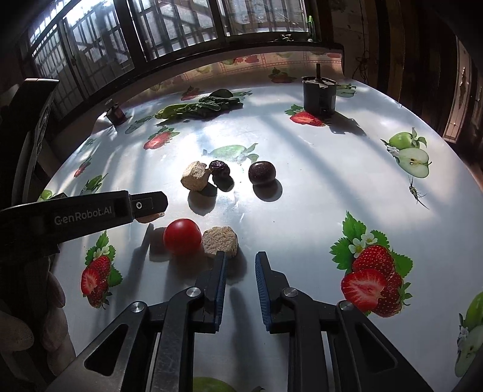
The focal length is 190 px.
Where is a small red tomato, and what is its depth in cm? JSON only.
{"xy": [181, 237], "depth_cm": 13.6}
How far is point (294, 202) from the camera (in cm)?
16.2
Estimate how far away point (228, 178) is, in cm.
19.7
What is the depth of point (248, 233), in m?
0.152
